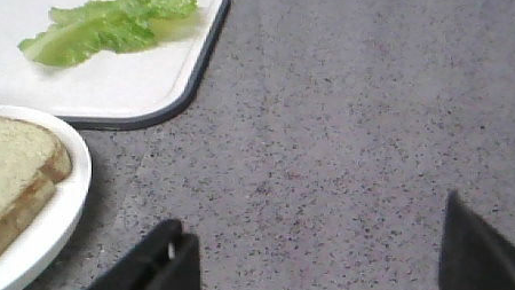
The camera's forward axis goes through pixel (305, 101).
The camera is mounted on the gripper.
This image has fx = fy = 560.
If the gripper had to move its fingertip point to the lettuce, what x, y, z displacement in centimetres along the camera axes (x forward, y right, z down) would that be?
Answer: (38.3, -14.0, -10.7)
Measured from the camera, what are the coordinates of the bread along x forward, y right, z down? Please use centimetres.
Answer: (34.7, -18.4, 3.8)
